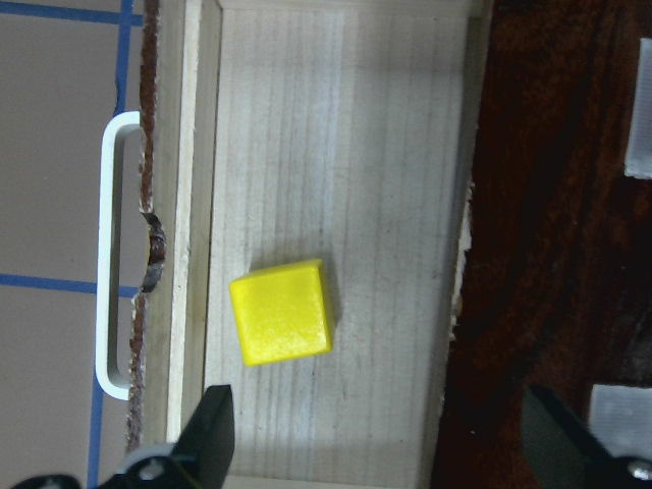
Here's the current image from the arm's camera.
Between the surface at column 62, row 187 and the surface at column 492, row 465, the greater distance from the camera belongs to the surface at column 62, row 187.
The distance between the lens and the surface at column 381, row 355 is 30.1 cm.
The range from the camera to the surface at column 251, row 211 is 29.7 cm.
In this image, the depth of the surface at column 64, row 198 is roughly 41.1 cm.
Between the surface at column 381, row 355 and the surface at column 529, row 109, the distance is 16.8 cm.
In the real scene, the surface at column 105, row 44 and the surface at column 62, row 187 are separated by 12.9 cm, point to point.
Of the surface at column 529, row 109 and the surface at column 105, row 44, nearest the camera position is the surface at column 529, row 109.
